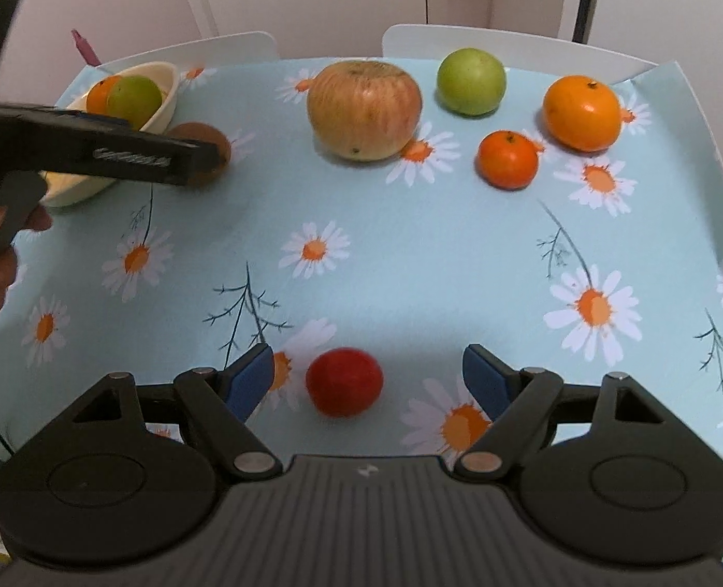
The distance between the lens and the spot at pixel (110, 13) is 68 centimetres.
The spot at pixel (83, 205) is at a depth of 27 centimetres.
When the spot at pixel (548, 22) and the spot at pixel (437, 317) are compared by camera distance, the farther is the spot at pixel (548, 22).
